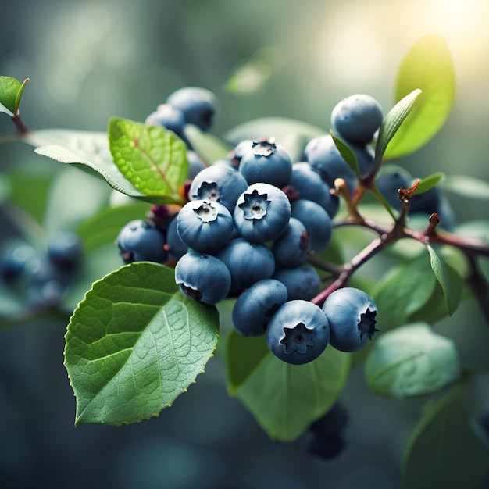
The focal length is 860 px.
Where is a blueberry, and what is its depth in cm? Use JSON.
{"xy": [298, 332], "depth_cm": 20.1}
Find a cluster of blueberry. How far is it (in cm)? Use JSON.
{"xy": [262, 233], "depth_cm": 20.6}
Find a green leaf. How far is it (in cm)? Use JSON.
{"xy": [135, 344], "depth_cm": 21.2}
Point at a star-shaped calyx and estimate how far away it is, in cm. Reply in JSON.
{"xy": [298, 338], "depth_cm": 20.1}
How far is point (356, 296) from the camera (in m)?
0.206
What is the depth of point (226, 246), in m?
0.213
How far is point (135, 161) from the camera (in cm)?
22.9
